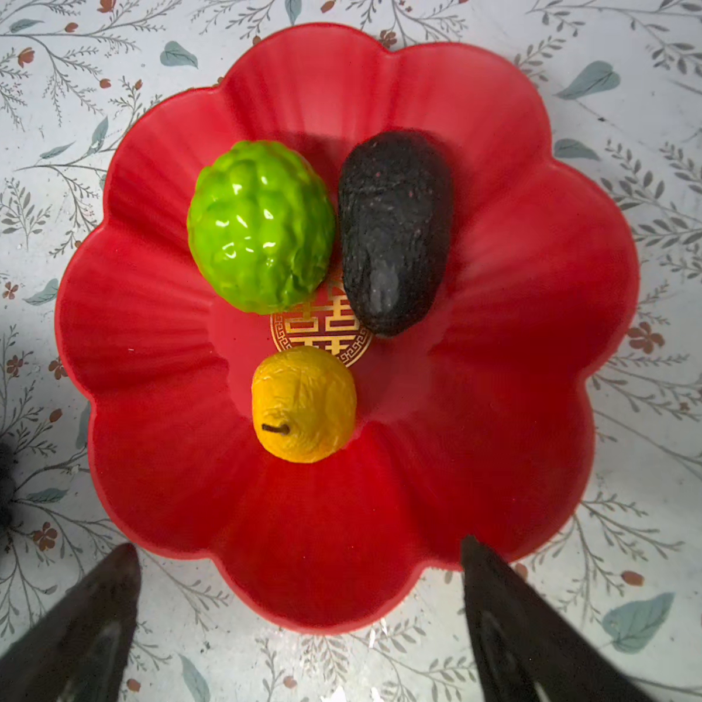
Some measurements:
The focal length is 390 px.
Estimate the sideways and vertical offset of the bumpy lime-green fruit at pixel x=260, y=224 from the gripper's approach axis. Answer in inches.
Left: 0.6 inches and up: 2.2 inches

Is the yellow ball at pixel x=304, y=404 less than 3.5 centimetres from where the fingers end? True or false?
False

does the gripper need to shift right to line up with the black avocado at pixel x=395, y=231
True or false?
True

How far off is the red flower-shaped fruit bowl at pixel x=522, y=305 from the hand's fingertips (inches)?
About 5.9 inches

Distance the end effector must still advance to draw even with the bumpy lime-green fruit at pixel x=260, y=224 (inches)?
About 4.2 inches

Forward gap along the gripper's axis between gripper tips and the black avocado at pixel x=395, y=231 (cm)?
About 10.8 centimetres

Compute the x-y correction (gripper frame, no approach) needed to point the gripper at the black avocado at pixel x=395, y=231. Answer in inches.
Right: 1.6 inches and up: 2.0 inches

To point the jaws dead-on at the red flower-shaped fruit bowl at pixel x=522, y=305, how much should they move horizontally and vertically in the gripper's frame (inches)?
Right: 4.0 inches and up: 0.8 inches

